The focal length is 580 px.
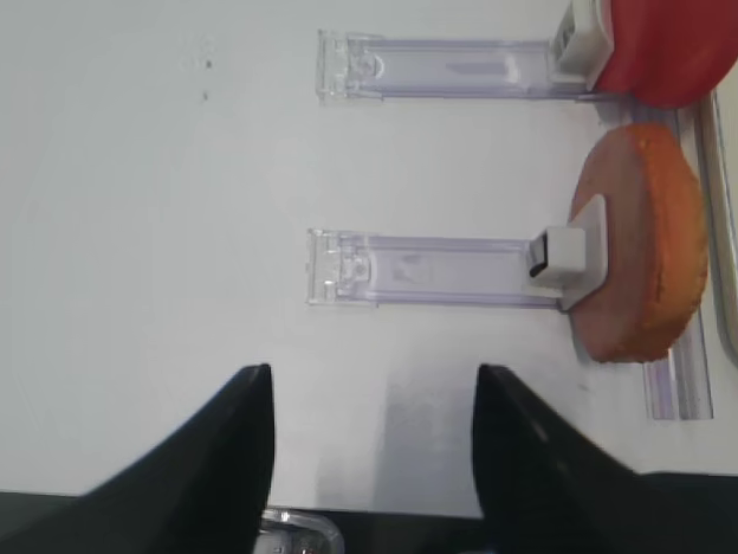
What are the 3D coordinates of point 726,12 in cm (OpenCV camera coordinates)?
(14.8, -10.9, 23.6)

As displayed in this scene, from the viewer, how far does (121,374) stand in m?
0.283

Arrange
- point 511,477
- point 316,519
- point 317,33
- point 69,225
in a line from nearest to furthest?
point 511,477, point 316,519, point 69,225, point 317,33

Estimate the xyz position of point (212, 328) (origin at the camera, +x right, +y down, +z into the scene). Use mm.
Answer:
(-77, 25, 287)

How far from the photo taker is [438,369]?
0.279 m

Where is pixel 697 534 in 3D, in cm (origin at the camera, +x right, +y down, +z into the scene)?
(3.5, 2.8, 6.4)

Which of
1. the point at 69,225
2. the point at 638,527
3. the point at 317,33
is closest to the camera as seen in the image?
the point at 638,527

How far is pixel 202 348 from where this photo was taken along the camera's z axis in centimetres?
28.5

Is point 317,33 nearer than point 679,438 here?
No

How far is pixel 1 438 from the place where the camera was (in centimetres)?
27.9

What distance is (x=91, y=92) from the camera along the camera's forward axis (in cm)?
31.9

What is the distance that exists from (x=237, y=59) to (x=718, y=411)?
0.993 feet

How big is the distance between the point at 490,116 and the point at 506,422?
0.245 meters

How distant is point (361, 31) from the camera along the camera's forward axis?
0.324 meters

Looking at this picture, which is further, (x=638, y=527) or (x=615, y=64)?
(x=615, y=64)

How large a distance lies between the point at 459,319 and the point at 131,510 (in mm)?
227

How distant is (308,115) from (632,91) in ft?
0.539

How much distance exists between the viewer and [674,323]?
0.199 m

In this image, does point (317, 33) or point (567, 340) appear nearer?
point (567, 340)

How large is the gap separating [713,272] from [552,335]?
85mm

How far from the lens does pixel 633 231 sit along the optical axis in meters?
0.207

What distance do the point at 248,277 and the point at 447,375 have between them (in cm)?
11.0

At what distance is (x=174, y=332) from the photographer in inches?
11.30
